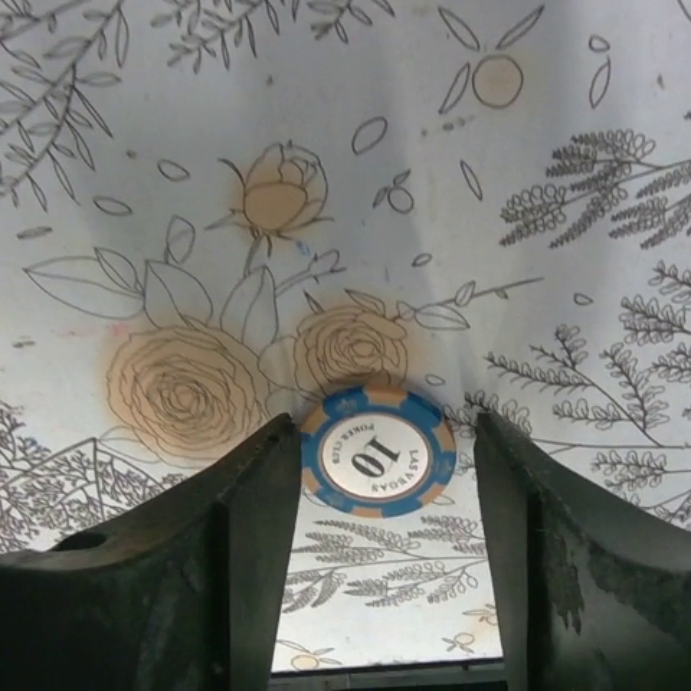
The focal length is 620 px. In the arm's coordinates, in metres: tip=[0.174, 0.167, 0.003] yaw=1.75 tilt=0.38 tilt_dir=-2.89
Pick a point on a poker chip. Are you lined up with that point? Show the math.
Poker chip: pixel (379, 457)
Where the gripper would land: (388, 429)
Offset right in the image ≈ -0.002 m
Offset up in the image ≈ -0.008 m
Image right, in the arm's axes = (cos(yaw), sin(yaw)) = (cos(1.75), sin(1.75)) = (-0.178, 0.984)
Image up, in the arm's axes = (-sin(yaw), cos(yaw)) = (-0.984, -0.178)
Move = offset right · image right + offset up · image up = -0.002 · (-0.178, 0.984) + (-0.008) · (-0.984, -0.178) = (0.008, -0.001) m
Goal = tip + move = (0.174, 0.167) + (0.008, -0.001) = (0.182, 0.166) m
Length of the move = √(0.008² + (-0.001)²) = 0.008 m
Lined up (within 0.02 m)? 0.008 < 0.02, so yes
